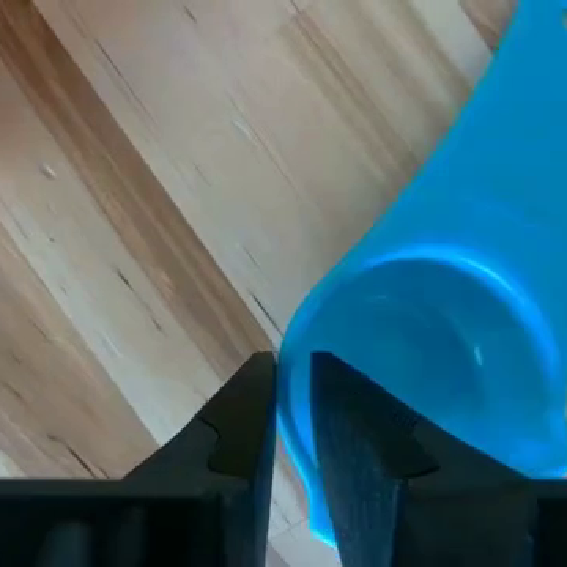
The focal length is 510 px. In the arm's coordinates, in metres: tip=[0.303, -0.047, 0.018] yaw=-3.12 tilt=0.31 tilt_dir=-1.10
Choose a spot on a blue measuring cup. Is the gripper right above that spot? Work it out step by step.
Blue measuring cup: at (444, 306)
Spot straight below the gripper: (303, 350)
Error right in the image ≈ 0.033 m
Error up in the image ≈ 0.013 m
Image right, in the arm's axes = (cos(yaw), sin(yaw)) = (cos(-3.12), sin(-3.12)) = (-1.000, -0.022)
Image up, in the arm's axes = (-sin(yaw), cos(yaw)) = (0.022, -1.000)
Move = error right · image right + error up · image up = 0.033 · (-1.000, -0.022) + 0.013 · (0.022, -1.000) = (-0.033, -0.014) m
New position = tip + move = (0.303, -0.047) + (-0.033, -0.014) = (0.270, -0.061) m
Length of the move = √((-0.033)² + (-0.014)²) = 0.036 m
Lined up (within 0.02 m)? 0.036 ≥ 0.02, so no
